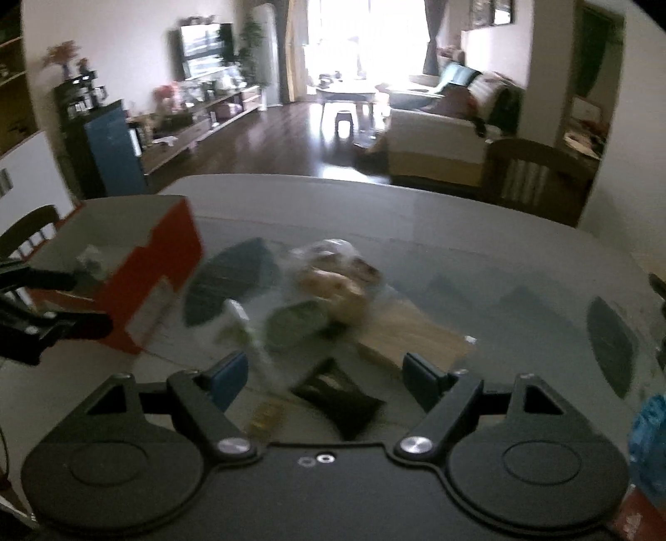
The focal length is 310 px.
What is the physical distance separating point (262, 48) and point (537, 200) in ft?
13.104

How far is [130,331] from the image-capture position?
0.312 metres

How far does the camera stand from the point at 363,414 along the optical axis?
26.2cm

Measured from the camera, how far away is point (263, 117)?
374.4cm

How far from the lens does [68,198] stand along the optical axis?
146.3 cm

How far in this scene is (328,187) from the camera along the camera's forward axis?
59.9cm

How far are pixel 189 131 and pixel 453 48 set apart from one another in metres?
3.546

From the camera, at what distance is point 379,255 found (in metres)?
0.448

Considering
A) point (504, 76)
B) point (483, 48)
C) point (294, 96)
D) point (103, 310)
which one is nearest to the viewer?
point (103, 310)

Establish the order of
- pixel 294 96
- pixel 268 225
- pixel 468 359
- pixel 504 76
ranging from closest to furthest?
pixel 468 359
pixel 268 225
pixel 504 76
pixel 294 96

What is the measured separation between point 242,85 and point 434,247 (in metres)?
4.075

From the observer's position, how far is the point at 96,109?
4.933 ft

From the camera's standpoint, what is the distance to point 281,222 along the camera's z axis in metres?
0.517

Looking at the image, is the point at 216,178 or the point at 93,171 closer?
the point at 216,178

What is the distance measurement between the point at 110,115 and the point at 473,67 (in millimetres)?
3580

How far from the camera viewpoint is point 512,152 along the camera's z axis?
2.787 feet

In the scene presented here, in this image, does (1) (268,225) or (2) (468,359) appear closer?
(2) (468,359)

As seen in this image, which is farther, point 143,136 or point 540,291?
point 143,136

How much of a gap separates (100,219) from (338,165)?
2.251 m

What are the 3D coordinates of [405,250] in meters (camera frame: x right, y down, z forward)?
(0.118, -0.053, 0.454)

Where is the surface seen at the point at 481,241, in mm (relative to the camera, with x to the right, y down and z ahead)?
(256, -73, 465)

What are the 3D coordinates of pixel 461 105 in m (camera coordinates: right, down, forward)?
(0.820, -1.105, 1.533)

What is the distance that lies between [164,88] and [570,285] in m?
3.435
